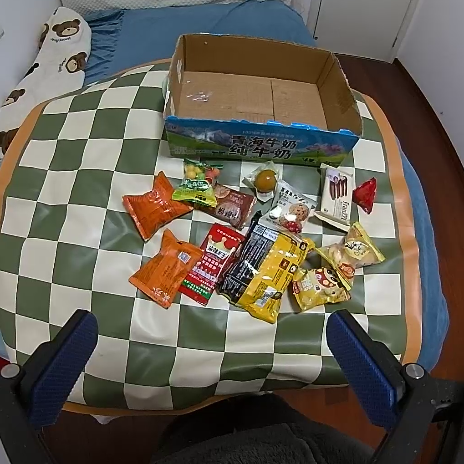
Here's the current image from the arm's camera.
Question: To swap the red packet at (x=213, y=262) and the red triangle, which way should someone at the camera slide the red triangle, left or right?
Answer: Left.

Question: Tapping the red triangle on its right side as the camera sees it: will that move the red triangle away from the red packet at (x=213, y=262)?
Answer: No.

